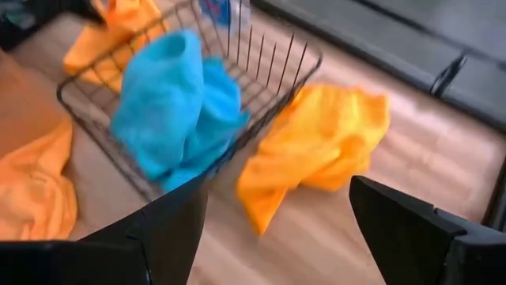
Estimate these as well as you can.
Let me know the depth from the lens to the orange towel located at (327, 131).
41.8 centimetres
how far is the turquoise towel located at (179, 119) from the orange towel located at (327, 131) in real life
23.2 centimetres
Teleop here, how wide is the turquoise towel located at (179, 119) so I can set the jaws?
18.9 centimetres
